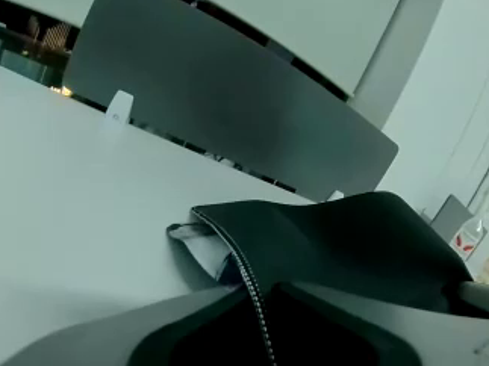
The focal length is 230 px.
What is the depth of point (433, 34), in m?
0.566
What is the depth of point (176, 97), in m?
0.396
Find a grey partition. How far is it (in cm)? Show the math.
Location: (227, 102)
Edges: (208, 156), (259, 45)
Size in pixels = sqrt((259 - 208)^2 + (156 - 45)^2) = 122 px
Real size: about 23.8 cm
Distance = focal length * real size / size in pixels = 230 * 23.8 / 122 = 44.9 cm
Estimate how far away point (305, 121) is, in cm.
47.9
